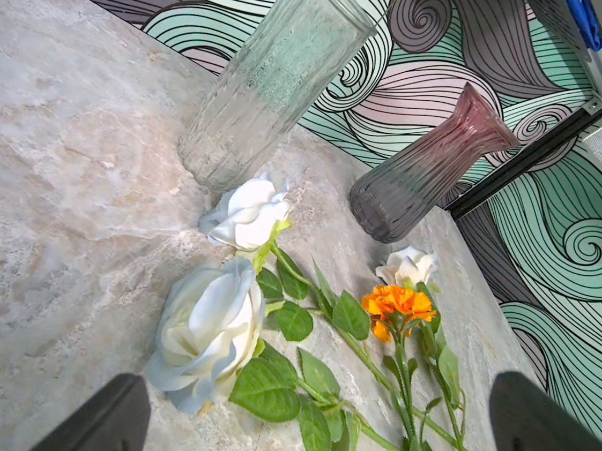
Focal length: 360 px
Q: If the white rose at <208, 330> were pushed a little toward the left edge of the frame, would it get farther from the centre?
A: yes
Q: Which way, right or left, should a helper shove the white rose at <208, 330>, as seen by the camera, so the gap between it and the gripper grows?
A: left
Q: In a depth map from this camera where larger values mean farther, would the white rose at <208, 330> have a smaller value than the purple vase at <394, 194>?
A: yes
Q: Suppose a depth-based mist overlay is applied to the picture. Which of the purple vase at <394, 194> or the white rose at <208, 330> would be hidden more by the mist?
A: the purple vase
